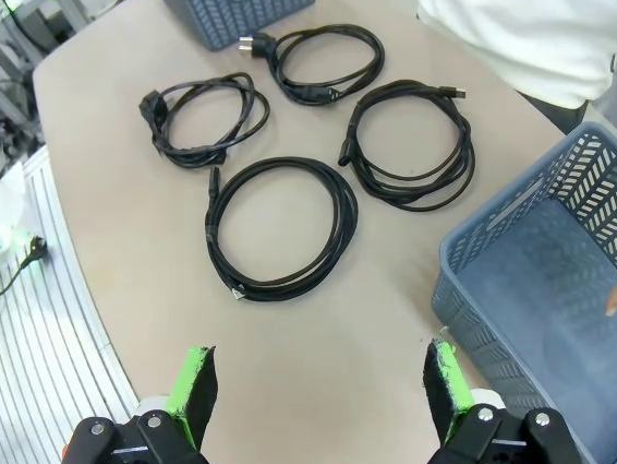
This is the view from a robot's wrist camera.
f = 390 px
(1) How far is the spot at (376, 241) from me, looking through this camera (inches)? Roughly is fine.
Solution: 16 inches.
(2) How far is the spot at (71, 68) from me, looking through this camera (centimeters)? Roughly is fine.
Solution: 64 centimeters.
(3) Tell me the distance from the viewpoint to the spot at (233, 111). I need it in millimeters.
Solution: 510 millimeters.
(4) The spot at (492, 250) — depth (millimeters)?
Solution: 380 millimeters.
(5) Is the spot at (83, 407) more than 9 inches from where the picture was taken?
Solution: Yes.
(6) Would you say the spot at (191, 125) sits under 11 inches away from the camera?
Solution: No.
